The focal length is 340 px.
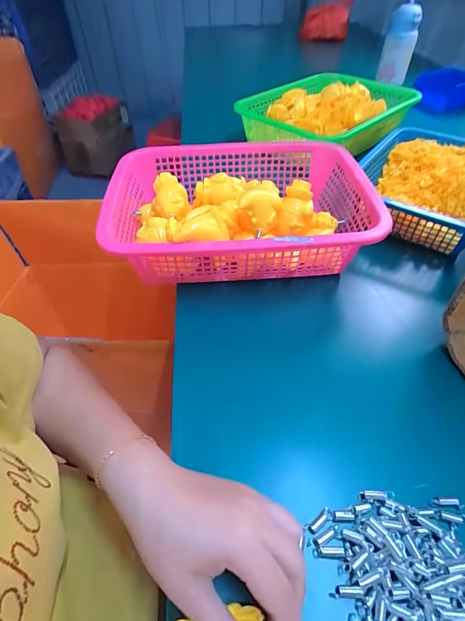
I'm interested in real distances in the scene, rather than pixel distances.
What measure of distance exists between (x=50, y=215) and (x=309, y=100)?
2.041ft

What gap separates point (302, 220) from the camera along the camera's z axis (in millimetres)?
416

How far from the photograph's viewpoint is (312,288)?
0.46 meters

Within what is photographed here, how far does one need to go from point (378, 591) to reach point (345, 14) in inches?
76.24

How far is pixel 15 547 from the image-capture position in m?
0.18

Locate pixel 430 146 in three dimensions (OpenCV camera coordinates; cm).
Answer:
(35.7, -29.6, 60.4)

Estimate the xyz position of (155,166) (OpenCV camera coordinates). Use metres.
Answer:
(-0.126, -0.233, 0.545)

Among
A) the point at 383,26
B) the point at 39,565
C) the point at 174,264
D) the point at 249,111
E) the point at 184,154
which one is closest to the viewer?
the point at 39,565

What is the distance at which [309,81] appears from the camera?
0.85 meters

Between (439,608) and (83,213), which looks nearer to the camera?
(439,608)

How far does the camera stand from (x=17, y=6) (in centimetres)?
165.7

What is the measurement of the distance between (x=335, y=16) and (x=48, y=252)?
59.88 inches

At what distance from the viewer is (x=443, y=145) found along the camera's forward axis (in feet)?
2.00

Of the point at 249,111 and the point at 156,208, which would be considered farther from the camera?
the point at 249,111

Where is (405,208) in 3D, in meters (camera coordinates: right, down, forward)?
(0.240, -0.141, 0.464)

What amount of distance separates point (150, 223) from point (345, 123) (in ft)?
1.69

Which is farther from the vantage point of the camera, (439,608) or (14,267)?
(14,267)

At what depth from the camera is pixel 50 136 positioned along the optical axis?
79.13 inches

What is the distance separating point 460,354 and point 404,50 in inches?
40.63

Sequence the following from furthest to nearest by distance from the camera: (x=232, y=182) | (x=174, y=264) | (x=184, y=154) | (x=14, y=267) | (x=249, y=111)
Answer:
(x=14, y=267) > (x=249, y=111) > (x=184, y=154) > (x=232, y=182) > (x=174, y=264)

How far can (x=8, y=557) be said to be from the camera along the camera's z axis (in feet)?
0.58

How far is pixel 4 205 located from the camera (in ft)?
2.38

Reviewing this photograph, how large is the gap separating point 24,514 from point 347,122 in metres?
0.78
